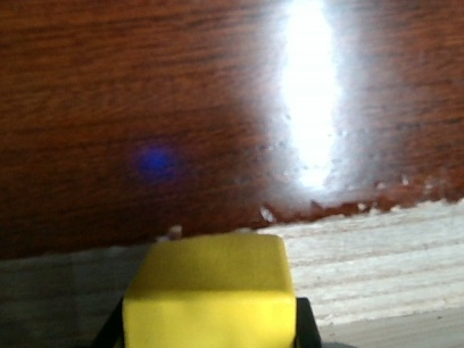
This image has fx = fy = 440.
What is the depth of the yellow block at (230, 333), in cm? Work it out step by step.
Actual size ~ 4.7 cm
Opposite edges: (125, 333), (293, 333)
Size in the image = 293 - 125 = 168 px
Depth = focal length * actual size / size in the image = 440 * 4.7 / 168 = 12.3 cm
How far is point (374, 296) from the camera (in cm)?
20.0
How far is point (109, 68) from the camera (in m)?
0.094
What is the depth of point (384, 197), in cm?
10.4
